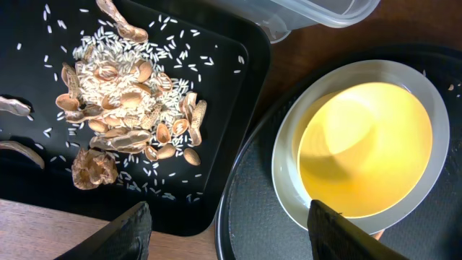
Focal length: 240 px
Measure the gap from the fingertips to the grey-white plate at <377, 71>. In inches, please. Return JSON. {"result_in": 8.1}
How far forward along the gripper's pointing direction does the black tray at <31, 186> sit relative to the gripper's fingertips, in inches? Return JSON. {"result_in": 3.4}
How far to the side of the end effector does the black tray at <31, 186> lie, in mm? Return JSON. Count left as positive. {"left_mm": 170}
